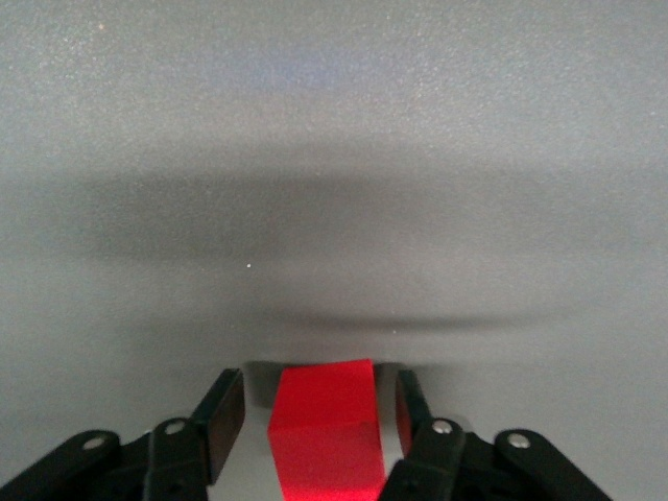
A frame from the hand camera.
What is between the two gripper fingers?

A red block

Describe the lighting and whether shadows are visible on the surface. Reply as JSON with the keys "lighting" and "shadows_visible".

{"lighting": "dim and uneven", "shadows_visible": true}

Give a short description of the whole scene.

Two black gripper fingers reach in from the bottom of the view, on either side of a red block. The rest of the view is a plain grey surface with soft, dark bands of shadow across it.

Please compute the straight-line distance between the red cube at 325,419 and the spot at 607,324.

around 11.0 cm

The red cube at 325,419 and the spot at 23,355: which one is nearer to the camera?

the red cube at 325,419

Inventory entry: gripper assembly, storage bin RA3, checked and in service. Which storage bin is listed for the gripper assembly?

The gripper assembly is listed in storage bin RA3.

